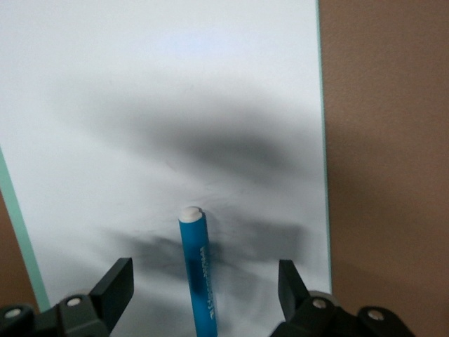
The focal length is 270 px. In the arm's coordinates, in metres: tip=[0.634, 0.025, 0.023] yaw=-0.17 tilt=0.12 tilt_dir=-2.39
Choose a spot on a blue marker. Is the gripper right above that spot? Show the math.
Blue marker: at (192, 219)
Going straight down, the gripper lands at: (212, 251)
Offset right in the picture: about -0.011 m
Offset up in the picture: about 0.027 m
Picture right, in the arm's axes = (cos(yaw), sin(yaw)) = (cos(-0.17), sin(-0.17)) = (0.986, -0.169)
Picture up, in the arm's axes = (-sin(yaw), cos(yaw)) = (0.169, 0.986)
Move = offset right * picture right + offset up * picture up = -0.011 * (0.986, -0.169) + 0.027 * (0.169, 0.986) = (-0.006, 0.028) m
Target = tip + move = (0.634, 0.025) + (-0.006, 0.028) = (0.628, 0.053) m
Distance to move = sqrt((-0.006)^2 + 0.028^2) = 0.029 m
Lined up (within 0.02 m)? 0.029 >= 0.02, so no
